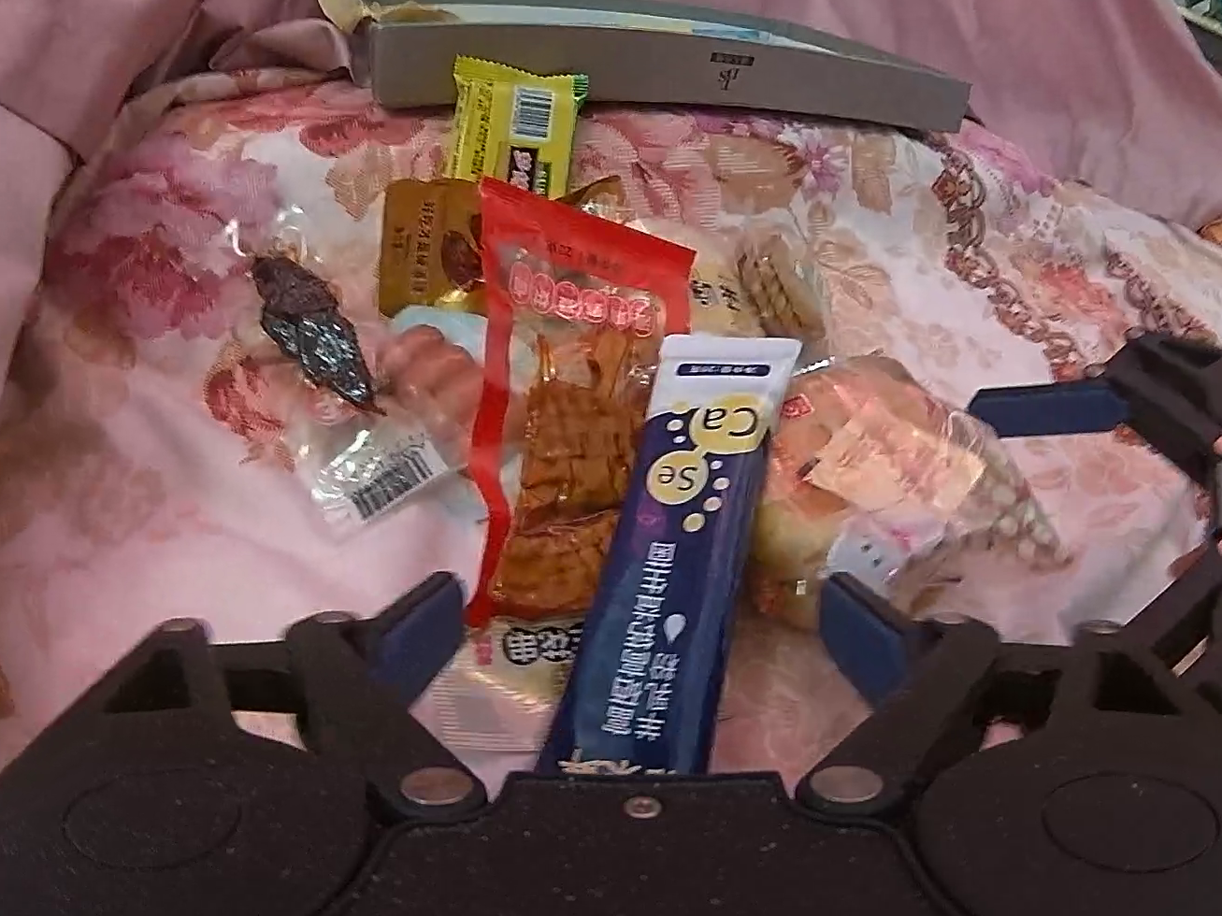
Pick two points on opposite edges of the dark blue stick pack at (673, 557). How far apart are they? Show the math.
Real size ≈ 3.4 cm
Opposite edges: (611, 543), (742, 573)
Size in the image = √((742 − 611)² + (573 − 543)²) = 134 px
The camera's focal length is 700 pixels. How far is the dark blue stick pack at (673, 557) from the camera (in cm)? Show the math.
Depth = focal length × real size / size in the image = 700 × 3.4 / 134 = 17.8 cm
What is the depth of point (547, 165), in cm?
27.2
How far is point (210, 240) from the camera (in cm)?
23.2
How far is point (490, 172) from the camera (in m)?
0.26
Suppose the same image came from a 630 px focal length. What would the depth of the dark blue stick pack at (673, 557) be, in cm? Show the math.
Depth = focal length × real size / size in the image = 630 × 3.4 / 134 = 16.0 cm
